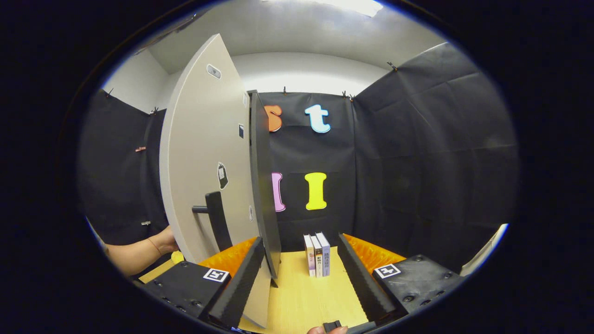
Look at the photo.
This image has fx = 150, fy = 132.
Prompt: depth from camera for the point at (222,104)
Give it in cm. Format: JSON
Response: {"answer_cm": 22.6}

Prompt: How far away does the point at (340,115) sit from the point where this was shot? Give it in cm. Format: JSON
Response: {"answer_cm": 104.5}

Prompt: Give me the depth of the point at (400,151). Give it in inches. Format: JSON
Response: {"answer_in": 25.8}

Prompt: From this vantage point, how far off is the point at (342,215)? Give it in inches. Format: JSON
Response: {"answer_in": 40.0}

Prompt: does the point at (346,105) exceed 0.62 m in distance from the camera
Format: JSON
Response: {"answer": true}

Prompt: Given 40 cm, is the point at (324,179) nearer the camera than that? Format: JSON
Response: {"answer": false}

